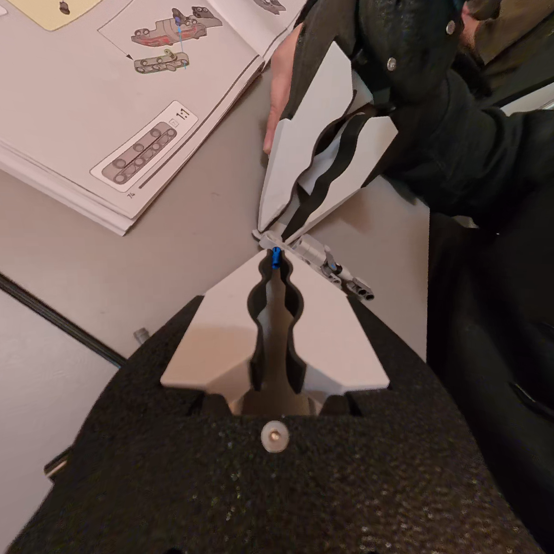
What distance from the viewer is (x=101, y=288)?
0.354 feet

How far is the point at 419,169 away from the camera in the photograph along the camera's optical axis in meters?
0.264

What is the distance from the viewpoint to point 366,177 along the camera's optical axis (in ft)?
0.508

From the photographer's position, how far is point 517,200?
279 mm

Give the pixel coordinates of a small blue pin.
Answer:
(275, 257)

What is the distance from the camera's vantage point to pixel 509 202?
0.938 feet

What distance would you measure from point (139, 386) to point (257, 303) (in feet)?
0.168

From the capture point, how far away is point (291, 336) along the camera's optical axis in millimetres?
78

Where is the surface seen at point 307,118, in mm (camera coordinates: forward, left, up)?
(126, -17, 86)

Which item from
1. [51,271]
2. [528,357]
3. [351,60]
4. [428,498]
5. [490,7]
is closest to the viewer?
[428,498]

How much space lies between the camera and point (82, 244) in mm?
108

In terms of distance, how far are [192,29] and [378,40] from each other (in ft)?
0.414

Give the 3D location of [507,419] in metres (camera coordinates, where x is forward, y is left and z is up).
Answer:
(0.190, -0.188, -0.117)

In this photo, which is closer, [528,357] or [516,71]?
[528,357]

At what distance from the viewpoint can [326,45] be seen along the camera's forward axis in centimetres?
11.5

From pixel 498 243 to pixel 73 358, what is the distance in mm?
355

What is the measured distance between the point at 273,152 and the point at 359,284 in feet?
0.358

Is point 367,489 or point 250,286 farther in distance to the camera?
point 250,286
